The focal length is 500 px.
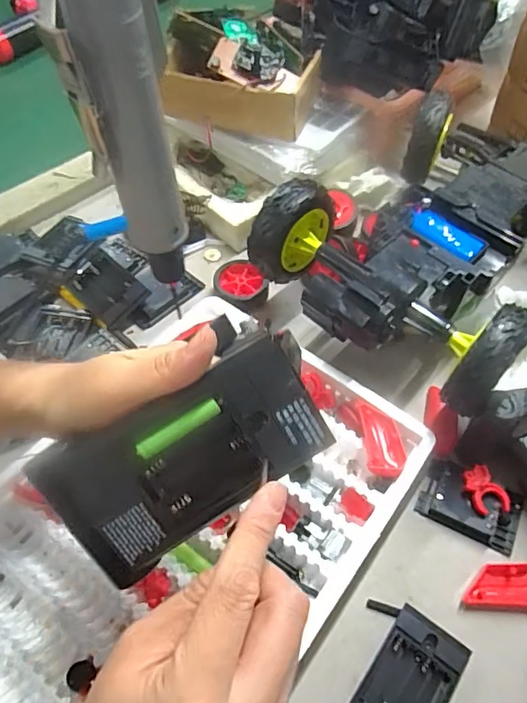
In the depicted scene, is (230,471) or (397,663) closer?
(230,471)

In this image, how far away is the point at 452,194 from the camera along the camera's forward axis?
1.632 feet

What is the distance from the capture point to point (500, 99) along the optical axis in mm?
646

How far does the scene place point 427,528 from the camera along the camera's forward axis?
0.393 meters

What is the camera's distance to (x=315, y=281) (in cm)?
43.3

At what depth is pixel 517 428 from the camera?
0.377 m

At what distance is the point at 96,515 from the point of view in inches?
9.32

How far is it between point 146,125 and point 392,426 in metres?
0.281

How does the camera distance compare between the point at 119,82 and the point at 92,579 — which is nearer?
the point at 119,82

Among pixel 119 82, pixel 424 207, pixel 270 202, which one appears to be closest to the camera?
pixel 119 82

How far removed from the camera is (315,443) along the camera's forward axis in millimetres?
250

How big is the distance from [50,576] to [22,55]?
766mm

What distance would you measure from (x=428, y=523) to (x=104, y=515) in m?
0.271

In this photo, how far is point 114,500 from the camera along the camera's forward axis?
0.238m

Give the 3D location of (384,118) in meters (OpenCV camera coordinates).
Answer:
(0.151, -0.286, 0.613)

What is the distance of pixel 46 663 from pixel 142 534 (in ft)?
0.577

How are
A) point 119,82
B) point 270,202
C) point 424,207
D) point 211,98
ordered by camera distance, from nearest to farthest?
1. point 119,82
2. point 270,202
3. point 424,207
4. point 211,98

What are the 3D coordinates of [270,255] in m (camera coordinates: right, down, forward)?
(0.008, -0.084, 0.444)

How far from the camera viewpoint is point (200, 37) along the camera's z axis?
23.09 inches

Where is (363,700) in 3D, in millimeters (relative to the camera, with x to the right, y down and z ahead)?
(68, 234, 317)

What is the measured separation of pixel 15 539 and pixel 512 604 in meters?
0.375

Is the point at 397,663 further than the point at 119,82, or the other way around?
the point at 397,663

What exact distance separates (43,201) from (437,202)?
1.471ft
